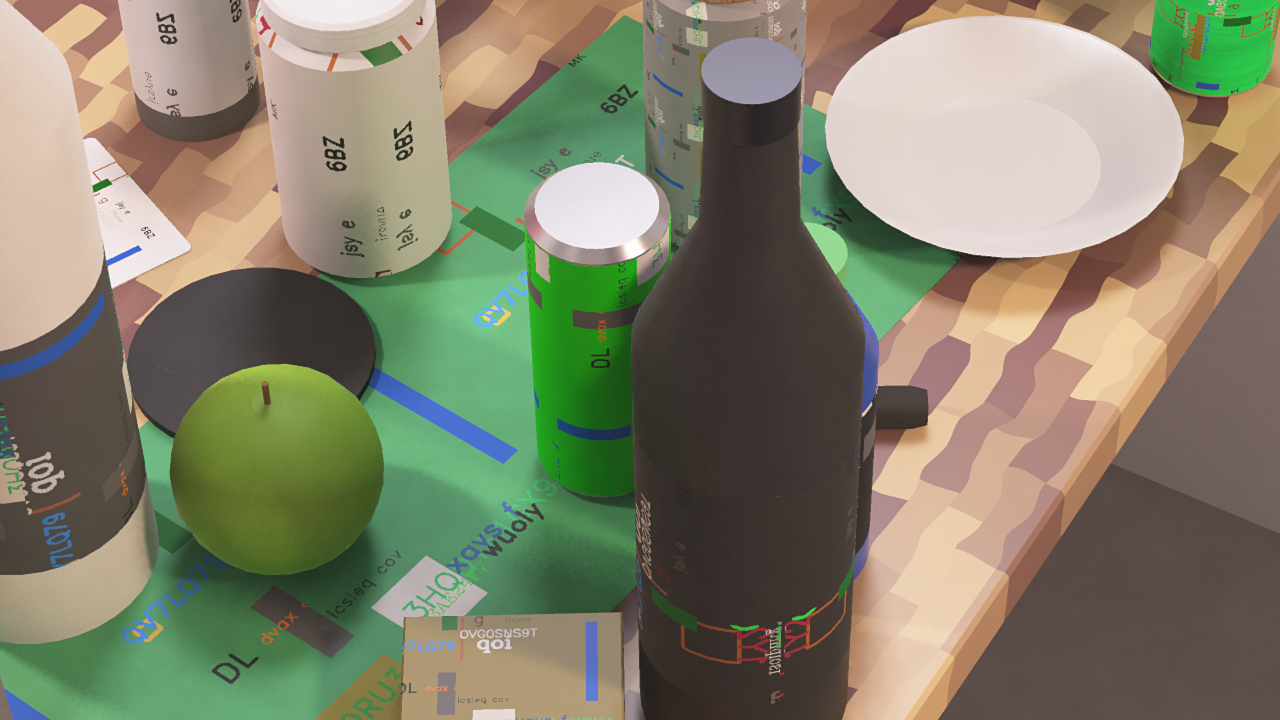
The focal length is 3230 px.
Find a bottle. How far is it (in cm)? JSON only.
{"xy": [746, 428], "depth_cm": 102.3}
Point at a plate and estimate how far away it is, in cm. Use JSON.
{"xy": [1004, 136], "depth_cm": 137.9}
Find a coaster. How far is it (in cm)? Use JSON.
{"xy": [245, 336], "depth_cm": 130.4}
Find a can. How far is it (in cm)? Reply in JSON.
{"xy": [590, 316], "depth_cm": 117.0}
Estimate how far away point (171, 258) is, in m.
1.341
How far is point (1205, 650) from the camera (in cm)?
215.2
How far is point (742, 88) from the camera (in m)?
0.959
